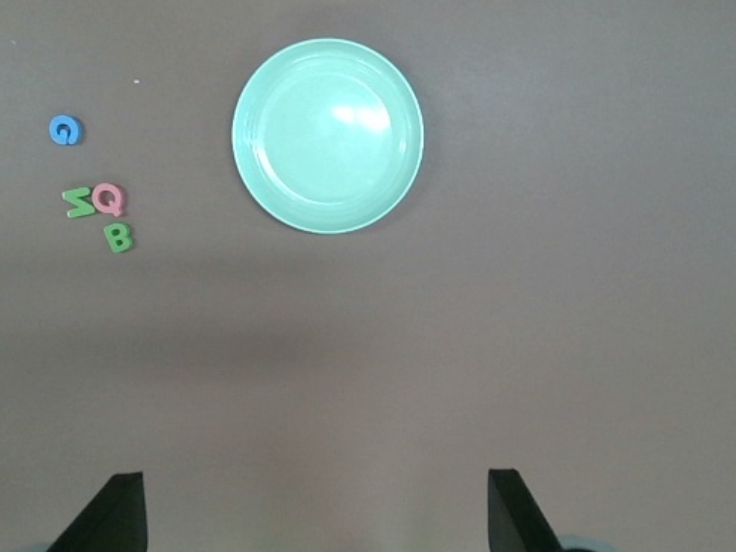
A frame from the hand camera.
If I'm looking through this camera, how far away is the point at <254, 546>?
71.6 centimetres.
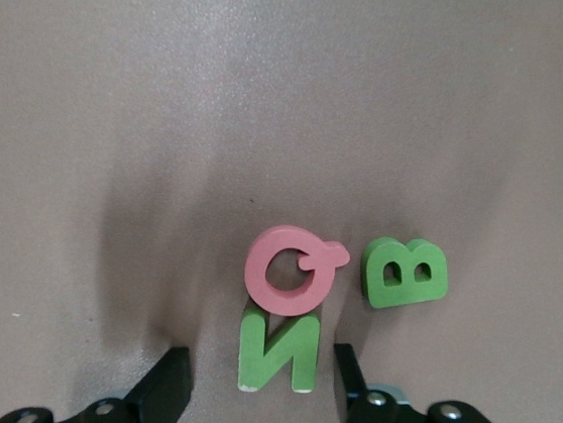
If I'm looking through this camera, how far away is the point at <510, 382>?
16.5 centimetres.
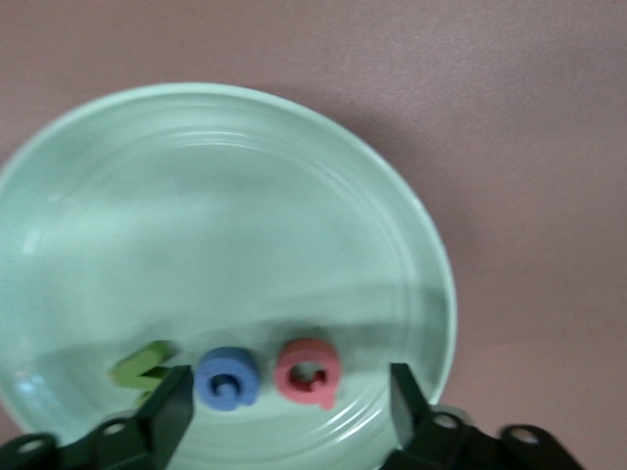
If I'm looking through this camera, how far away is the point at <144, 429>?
11.4 centimetres.
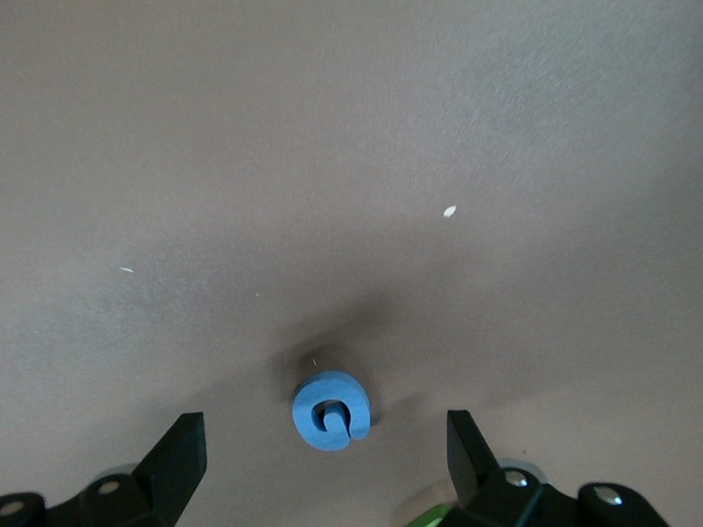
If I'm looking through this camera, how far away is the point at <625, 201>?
16.1 centimetres.
